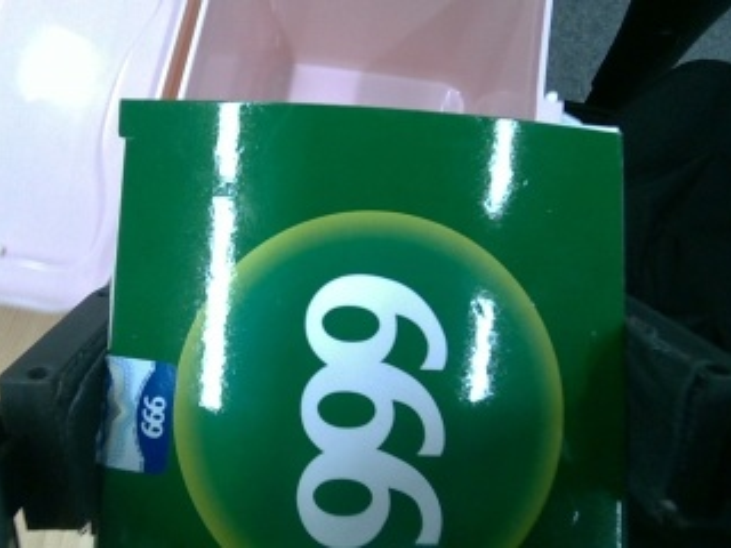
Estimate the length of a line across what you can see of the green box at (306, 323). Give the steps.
Real size ≈ 7.6 cm
Opposite edges: (112, 322), (619, 326)
Apparent size = √((619 − 112)² + (326 − 322)²) = 507 px
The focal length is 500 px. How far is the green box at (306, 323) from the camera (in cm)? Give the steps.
Depth = focal length × real size / apparent size = 500 × 7.6 / 507 = 7.5 cm
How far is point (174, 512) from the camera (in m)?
0.072
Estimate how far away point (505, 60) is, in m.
0.278
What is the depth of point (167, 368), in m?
0.073
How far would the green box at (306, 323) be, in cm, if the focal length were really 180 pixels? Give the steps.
Depth = focal length × real size / apparent size = 180 × 7.6 / 507 = 2.7 cm
